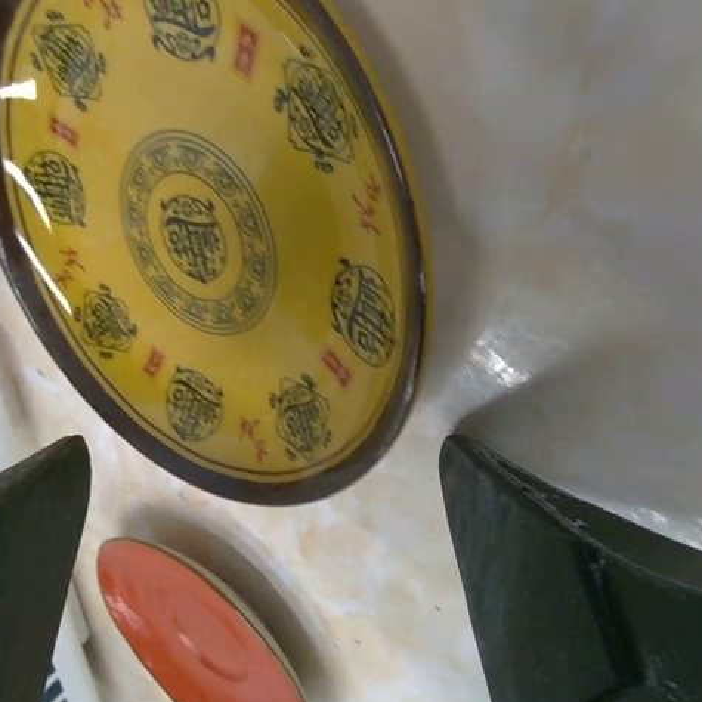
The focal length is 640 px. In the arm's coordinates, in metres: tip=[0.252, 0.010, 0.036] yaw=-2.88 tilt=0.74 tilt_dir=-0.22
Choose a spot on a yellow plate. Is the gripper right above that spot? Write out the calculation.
Yellow plate: at (185, 148)
Spot straight below the gripper: (317, 408)
Gap right in the picture ≈ -0.043 m
Gap up in the picture ≈ 0.057 m
Picture right, in the arm's axes = (cos(yaw), sin(yaw)) = (cos(-2.88), sin(-2.88)) = (-0.966, -0.259)
Picture up, in the arm's axes = (-sin(yaw), cos(yaw)) = (0.259, -0.966)
Move = gap right × picture right + gap up × picture up = -0.043 × (-0.966, -0.259) + 0.057 × (0.259, -0.966) = (0.056, -0.044) m
Goal = tip + move = (0.252, 0.010) + (0.056, -0.044) = (0.308, -0.034) m
Length of the move = √(0.056² + (-0.044)²) = 0.071 m
Lined up (within 0.02 m)? 0.071 ≥ 0.02, so no
